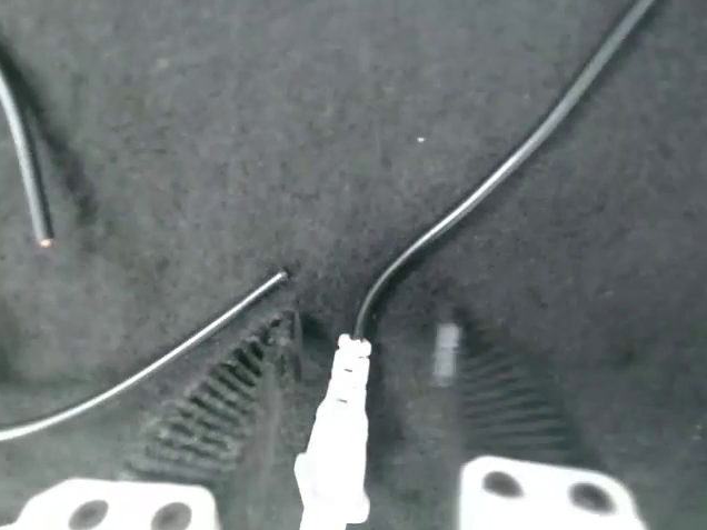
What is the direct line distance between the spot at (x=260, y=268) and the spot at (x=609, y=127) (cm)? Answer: Straight line: 8.0 cm.
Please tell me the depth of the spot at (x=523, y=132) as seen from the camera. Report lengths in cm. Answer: Somewhere near 10.6 cm.
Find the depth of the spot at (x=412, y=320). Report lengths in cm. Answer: Roughly 11.8 cm.
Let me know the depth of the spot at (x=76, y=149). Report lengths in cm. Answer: 11.0 cm.
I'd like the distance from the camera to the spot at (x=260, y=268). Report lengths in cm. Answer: Somewhere near 11.6 cm.
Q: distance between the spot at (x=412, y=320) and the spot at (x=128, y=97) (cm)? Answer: It comes to 7.9 cm.
